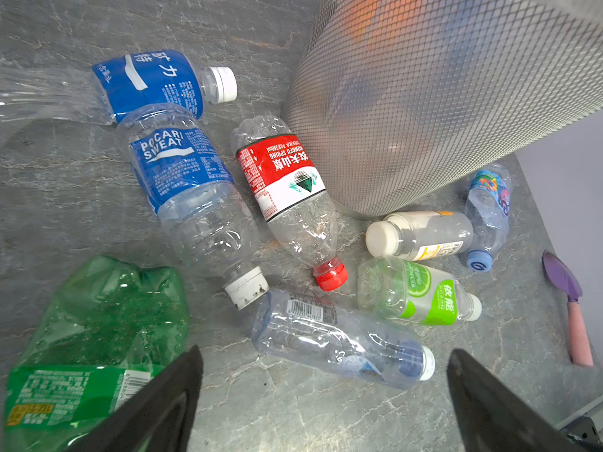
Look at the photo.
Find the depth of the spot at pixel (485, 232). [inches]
14.5 in.

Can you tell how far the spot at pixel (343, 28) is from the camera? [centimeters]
19.3 cm.

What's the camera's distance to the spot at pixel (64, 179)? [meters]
0.216 m.

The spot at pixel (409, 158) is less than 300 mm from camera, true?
Yep.

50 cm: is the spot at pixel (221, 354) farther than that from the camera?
Nope.

